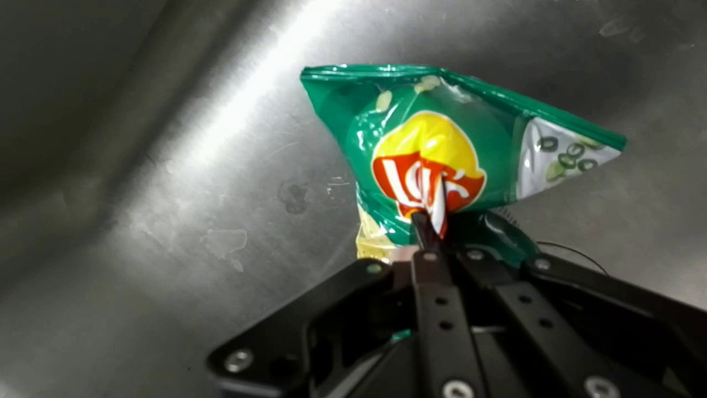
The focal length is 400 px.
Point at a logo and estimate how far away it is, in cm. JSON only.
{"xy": [428, 173], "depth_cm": 14.2}
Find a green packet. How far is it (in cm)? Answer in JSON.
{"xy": [455, 145], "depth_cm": 13.9}
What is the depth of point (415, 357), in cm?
8.4
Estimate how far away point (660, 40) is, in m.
0.189
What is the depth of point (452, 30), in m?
0.203
